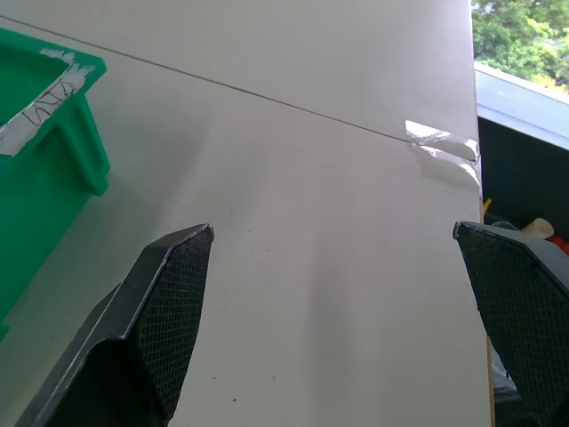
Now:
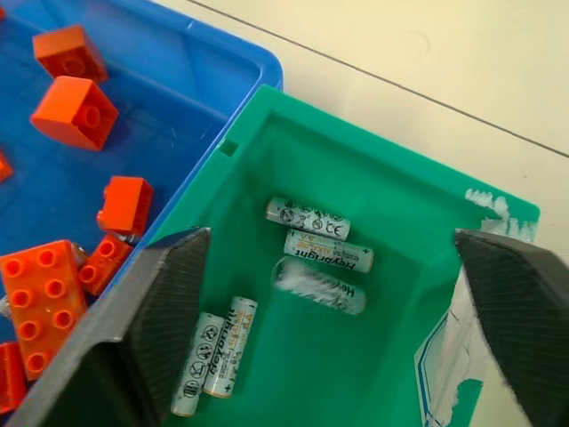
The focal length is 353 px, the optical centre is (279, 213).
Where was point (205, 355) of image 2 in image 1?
out of view
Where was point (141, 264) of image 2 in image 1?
on the gripper
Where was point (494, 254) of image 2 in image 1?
on the gripper
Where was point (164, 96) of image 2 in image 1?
out of view
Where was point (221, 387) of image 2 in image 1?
out of view
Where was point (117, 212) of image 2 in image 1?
out of view
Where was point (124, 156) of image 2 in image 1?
out of view
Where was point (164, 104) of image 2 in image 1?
out of view
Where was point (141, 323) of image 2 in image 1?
on the gripper
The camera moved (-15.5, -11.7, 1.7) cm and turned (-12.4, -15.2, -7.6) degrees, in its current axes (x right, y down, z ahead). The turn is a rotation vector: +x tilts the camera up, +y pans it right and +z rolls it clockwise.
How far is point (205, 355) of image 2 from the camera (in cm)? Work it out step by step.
Match in image 1: out of view, so can't triangulate
Depth by eye ~ 18.1 cm
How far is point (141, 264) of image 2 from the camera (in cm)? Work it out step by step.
Match in image 1: it moves with the camera, so can't triangulate
Depth by eye ~ 7.0 cm
